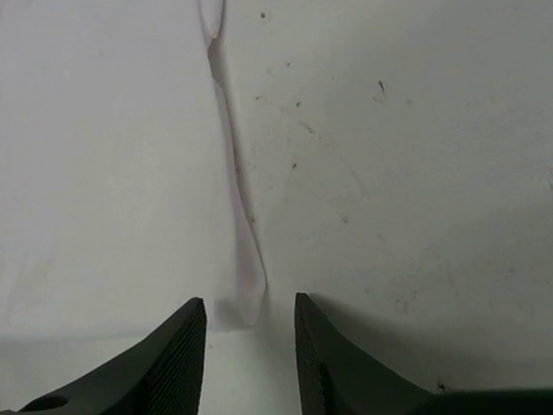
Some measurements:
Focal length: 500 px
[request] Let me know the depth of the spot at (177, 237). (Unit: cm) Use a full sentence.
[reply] The distance from the camera to the spot at (177, 237) is 19.2 centimetres.
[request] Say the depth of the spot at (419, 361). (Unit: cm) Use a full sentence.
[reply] The camera is separated from the spot at (419, 361) by 12.4 centimetres.
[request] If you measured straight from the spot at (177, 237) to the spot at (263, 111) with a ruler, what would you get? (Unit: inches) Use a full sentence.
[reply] The spot at (177, 237) and the spot at (263, 111) sit about 2.5 inches from each other.
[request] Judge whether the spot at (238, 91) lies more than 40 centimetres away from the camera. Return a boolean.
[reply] False
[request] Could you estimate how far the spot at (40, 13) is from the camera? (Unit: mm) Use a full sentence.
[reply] From the viewpoint of this photo, the spot at (40, 13) is 262 millimetres away.
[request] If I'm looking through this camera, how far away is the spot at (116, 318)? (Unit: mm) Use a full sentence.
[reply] The z-distance from the camera to the spot at (116, 318) is 231 millimetres.
